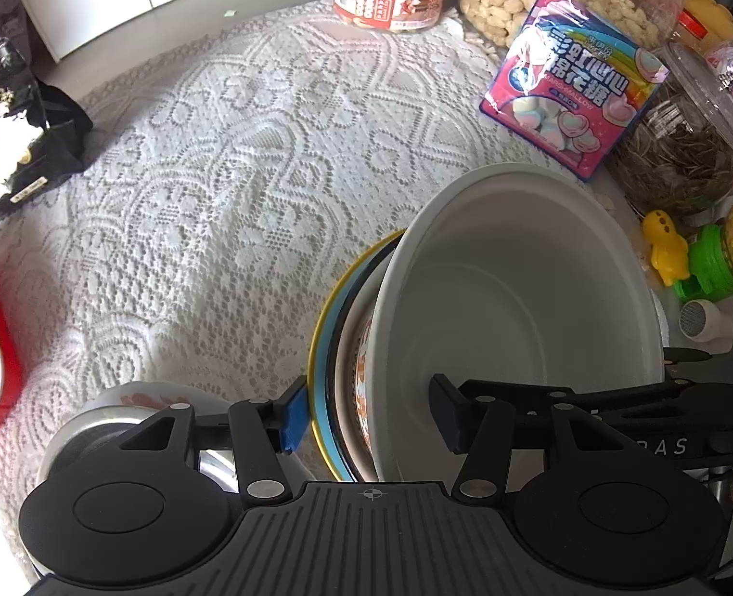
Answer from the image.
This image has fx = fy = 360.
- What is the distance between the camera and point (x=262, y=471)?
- It's about 65 mm away.
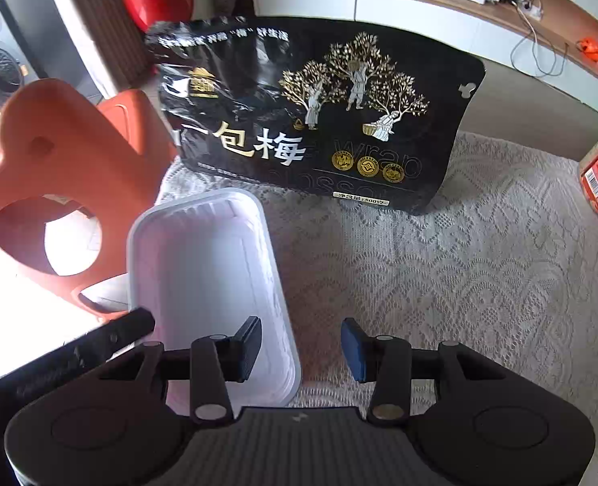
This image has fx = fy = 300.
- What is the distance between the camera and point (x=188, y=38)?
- It's about 156 mm away.
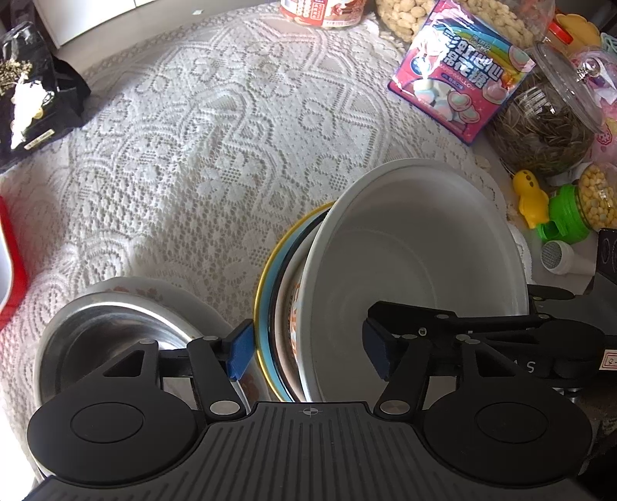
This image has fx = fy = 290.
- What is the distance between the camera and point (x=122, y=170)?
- It's about 226 mm away.
